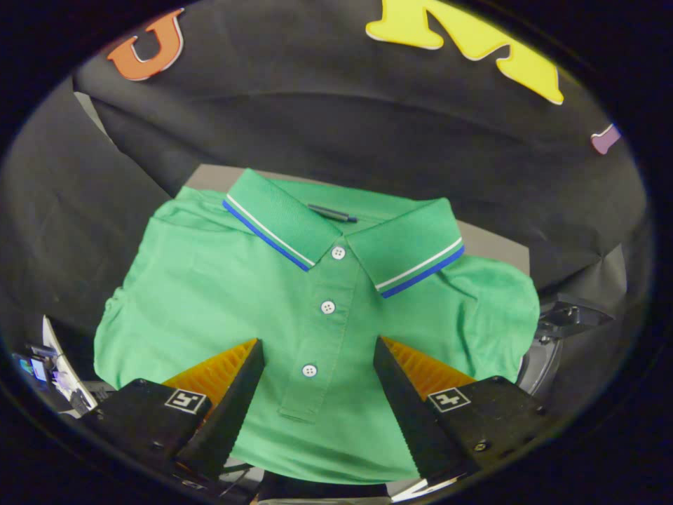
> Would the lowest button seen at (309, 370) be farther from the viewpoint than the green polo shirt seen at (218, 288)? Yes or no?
No.
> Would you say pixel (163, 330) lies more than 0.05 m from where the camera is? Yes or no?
Yes.
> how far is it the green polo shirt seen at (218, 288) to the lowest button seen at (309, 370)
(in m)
0.093 m.
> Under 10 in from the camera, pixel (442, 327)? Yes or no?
Yes.
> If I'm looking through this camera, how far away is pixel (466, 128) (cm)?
35.5 cm.
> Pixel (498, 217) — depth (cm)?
67.0 cm.
